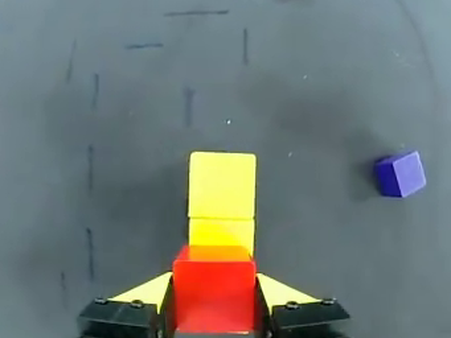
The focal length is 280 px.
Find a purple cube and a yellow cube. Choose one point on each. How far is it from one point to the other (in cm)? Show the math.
Purple cube: pixel (400, 173), depth: about 17.9 cm
Yellow cube: pixel (222, 178), depth: about 12.8 cm
Offset in the image plane: about 13.8 cm
Depth offset = 17.9 - 12.8 = 5.1 cm
Distance = sqrt(offset in the image plane^2 + depth offset^2) = sqrt(13.8^2 + 5.1^2) = 14.7 cm
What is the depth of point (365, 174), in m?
0.210
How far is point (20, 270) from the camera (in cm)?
22.2
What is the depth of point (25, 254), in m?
0.222
